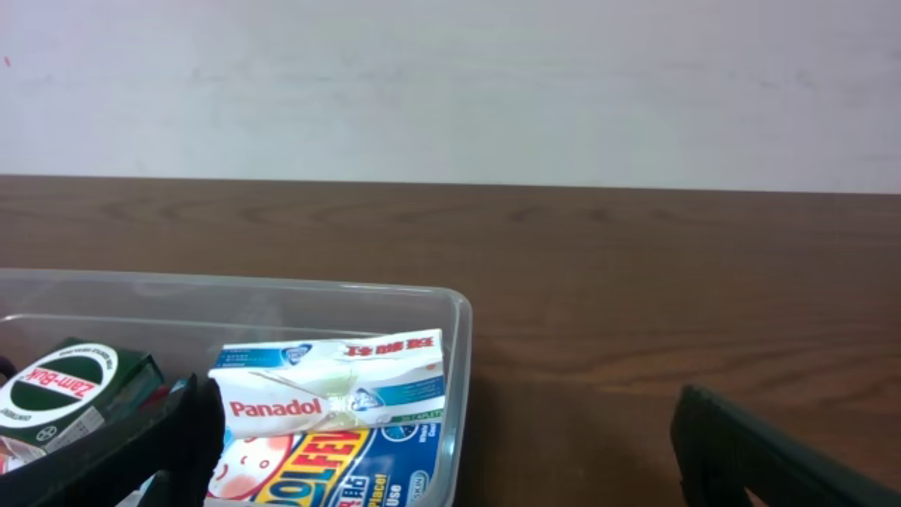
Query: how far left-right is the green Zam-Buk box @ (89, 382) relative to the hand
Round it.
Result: Looks like 19 cm to the left.
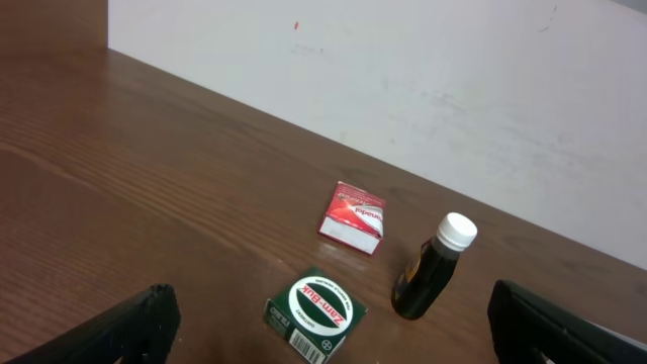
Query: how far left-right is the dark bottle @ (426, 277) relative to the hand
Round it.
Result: Looks like 9 cm to the right.
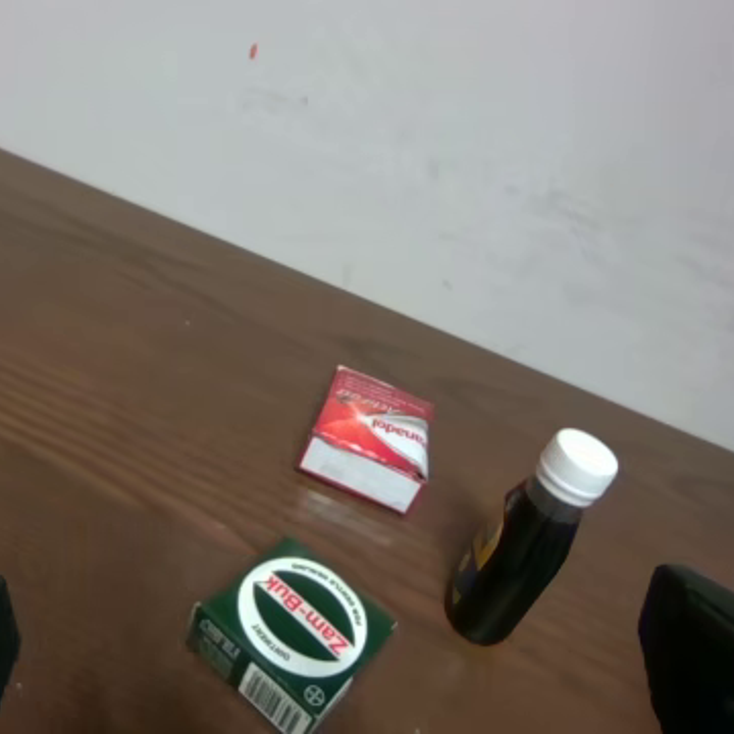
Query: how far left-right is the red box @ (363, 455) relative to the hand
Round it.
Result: Looks like 3 cm to the right.
